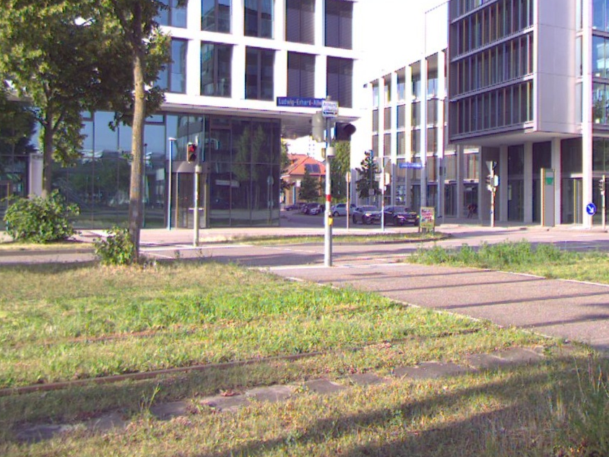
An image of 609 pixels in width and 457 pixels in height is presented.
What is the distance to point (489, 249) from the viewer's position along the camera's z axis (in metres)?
14.7

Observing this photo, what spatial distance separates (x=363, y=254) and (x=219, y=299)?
28.7ft

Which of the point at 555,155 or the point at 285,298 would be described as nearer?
the point at 285,298

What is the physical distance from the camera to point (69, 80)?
22.6m

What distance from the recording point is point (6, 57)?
20107 millimetres

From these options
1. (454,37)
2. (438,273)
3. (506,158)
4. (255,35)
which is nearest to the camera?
(438,273)

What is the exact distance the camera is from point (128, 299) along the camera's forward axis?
26.7 feet

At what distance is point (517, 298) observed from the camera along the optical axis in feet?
30.0

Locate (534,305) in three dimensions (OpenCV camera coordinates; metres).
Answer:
(2.79, 0.89, 8.66)

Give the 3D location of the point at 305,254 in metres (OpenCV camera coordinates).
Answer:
(0.05, 0.56, 16.72)

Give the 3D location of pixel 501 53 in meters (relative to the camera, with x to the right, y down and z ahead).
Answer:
(16.28, -13.83, 57.68)

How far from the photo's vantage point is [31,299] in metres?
8.87

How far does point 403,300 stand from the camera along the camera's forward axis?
8.57m

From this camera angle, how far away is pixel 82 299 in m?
8.77

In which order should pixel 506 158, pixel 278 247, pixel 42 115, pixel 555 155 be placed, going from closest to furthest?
pixel 278 247
pixel 42 115
pixel 555 155
pixel 506 158

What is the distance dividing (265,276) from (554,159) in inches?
1994

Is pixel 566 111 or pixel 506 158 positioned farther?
pixel 506 158

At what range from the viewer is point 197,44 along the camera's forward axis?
3819 centimetres

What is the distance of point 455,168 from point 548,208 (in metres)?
21.6

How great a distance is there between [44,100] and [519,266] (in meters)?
16.3

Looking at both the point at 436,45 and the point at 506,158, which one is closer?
the point at 506,158

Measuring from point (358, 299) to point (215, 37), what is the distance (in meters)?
32.3

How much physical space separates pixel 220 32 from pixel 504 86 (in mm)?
27814
